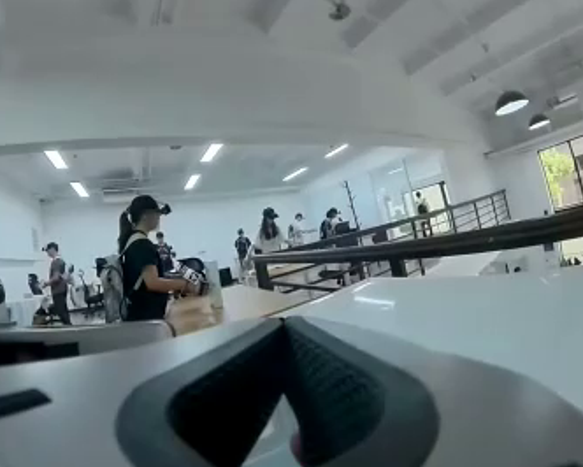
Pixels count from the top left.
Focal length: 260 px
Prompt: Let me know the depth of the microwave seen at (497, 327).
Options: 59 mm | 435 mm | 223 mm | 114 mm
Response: 223 mm

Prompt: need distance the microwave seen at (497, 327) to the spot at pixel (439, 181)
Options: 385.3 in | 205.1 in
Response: 205.1 in

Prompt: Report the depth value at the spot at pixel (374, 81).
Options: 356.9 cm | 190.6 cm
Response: 356.9 cm

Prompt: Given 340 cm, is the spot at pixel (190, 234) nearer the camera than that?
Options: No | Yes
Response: No

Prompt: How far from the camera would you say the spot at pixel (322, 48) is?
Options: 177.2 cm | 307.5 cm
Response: 307.5 cm

